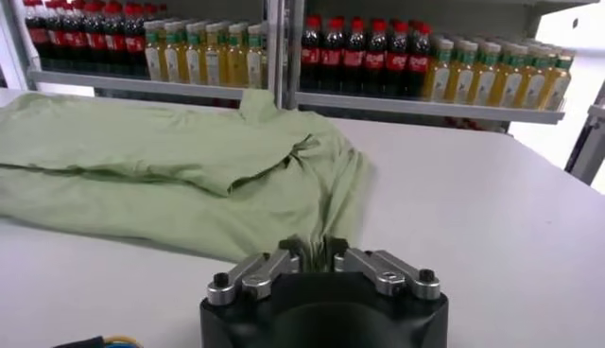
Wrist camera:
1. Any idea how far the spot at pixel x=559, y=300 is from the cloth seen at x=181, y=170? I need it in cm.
I get 35.0 centimetres.
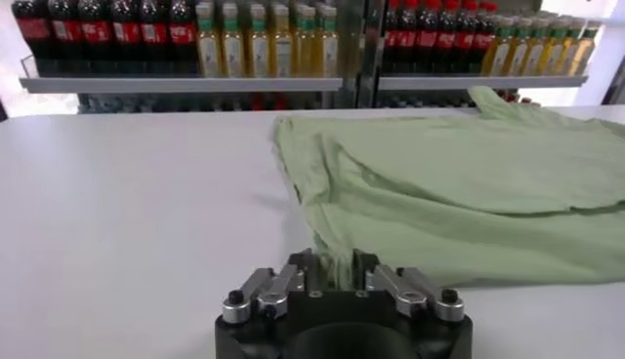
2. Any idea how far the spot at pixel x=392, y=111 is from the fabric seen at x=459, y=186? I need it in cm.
I get 24.6 centimetres.
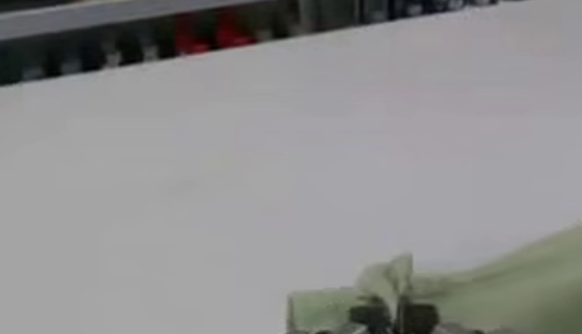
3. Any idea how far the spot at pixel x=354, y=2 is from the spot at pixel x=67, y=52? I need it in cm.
I get 57.6 centimetres.
